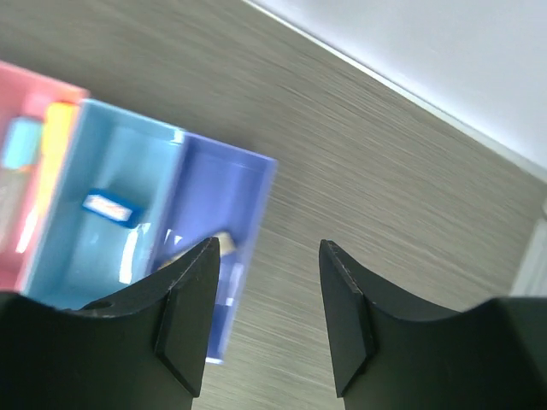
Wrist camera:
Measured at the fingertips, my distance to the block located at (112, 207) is 6.5 inches.
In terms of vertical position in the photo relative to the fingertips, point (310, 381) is further down.
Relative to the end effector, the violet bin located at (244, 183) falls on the left.
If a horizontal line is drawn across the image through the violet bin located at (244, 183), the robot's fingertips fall below it.
